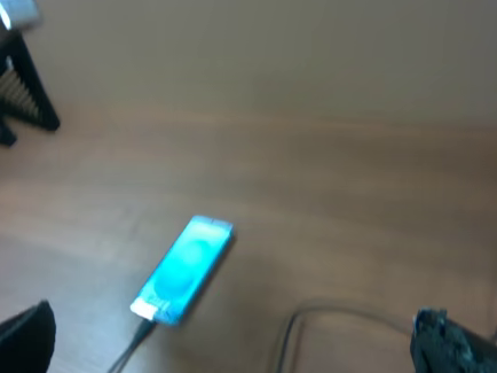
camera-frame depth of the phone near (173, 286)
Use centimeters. The camera is separated from the phone near (173, 286) by 44.3 centimeters.
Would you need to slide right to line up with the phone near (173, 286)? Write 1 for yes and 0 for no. 0
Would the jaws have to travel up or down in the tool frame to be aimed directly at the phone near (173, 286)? In the end effector's frame, pointing straight at the phone near (173, 286) requires the gripper to move down.
